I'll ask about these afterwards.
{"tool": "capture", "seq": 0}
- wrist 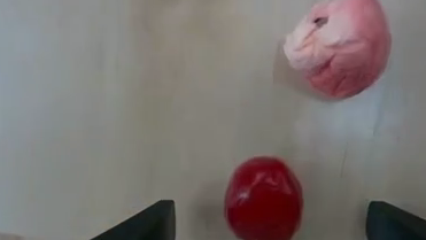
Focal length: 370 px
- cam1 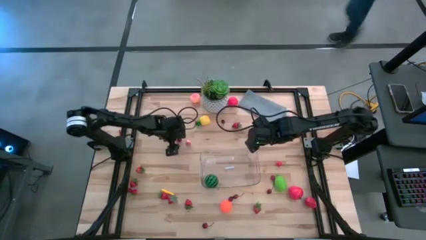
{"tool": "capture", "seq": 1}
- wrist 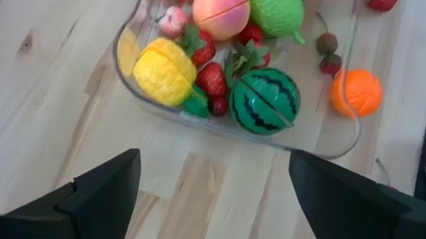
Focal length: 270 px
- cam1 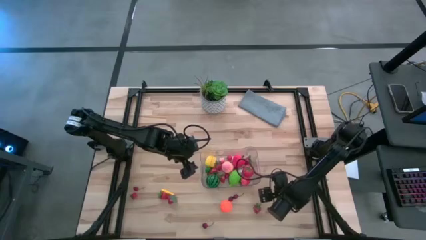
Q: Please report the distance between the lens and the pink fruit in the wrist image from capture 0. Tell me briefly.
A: Roughly 91 millimetres.
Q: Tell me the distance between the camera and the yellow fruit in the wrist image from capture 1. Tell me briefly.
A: I'd estimate 213 millimetres.
